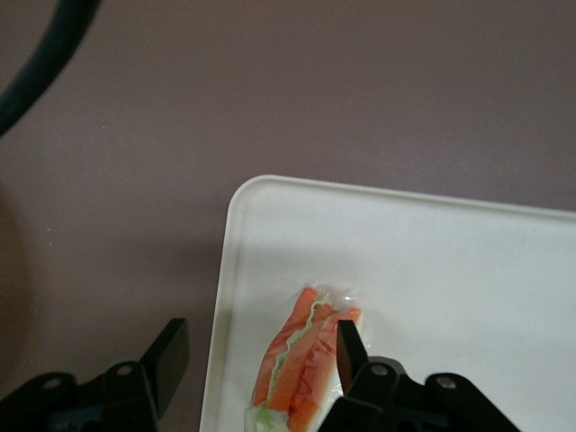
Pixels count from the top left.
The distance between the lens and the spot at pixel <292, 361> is 21.7 centimetres.
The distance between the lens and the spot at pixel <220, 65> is 30.4 centimetres.
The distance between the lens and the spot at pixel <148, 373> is 11.6 centimetres.
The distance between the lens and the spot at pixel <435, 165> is 27.7 centimetres.
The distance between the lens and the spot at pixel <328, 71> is 29.0 centimetres.
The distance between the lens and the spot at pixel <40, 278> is 33.0 centimetres.
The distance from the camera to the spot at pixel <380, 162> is 28.4 centimetres.
